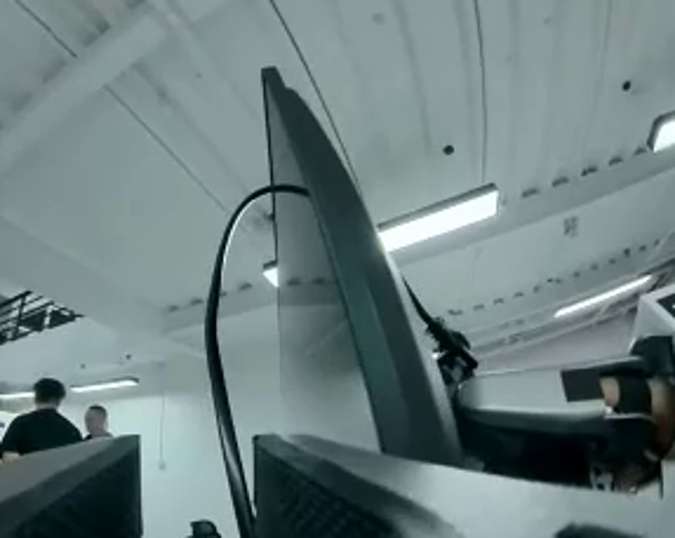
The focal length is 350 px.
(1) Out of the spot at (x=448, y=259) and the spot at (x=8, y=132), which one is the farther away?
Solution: spot at (x=448, y=259)
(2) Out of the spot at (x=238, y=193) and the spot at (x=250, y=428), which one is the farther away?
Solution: spot at (x=250, y=428)
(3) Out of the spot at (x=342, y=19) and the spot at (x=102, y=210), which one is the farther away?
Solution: spot at (x=102, y=210)
